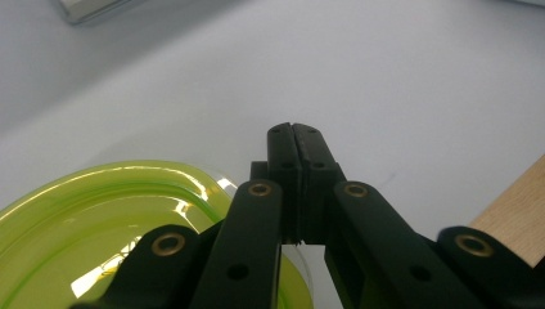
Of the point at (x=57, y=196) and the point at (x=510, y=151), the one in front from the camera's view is the point at (x=57, y=196).
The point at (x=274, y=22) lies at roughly 18.8 centimetres from the camera.
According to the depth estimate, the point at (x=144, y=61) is 17.3 centimetres from the camera.
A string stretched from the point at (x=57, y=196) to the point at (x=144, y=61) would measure 9.4 centimetres.
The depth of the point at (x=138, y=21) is 18.2 centimetres.
